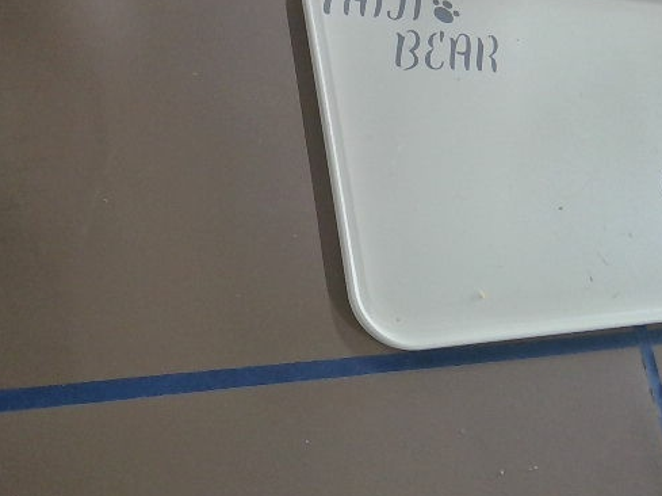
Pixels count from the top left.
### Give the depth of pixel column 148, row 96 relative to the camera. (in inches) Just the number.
13.4

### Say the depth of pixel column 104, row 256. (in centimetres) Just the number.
30.9

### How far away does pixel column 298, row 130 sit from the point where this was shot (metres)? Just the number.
0.368

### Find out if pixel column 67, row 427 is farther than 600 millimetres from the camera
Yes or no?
no

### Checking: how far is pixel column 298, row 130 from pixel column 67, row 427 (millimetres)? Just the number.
200

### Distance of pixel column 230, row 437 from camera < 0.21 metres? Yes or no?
no

